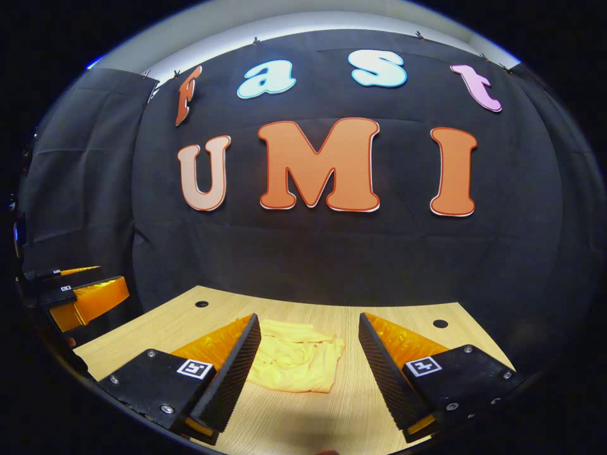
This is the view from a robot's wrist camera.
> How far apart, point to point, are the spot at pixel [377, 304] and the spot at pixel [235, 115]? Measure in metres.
0.898 m.
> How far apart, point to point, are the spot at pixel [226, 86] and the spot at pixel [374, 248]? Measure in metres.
0.864 m.
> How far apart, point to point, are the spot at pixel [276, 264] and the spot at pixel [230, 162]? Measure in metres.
0.420 m.
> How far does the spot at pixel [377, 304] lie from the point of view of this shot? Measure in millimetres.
623 mm.
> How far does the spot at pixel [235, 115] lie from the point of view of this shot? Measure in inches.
22.7 in.
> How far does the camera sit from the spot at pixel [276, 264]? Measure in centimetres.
66.8 cm.
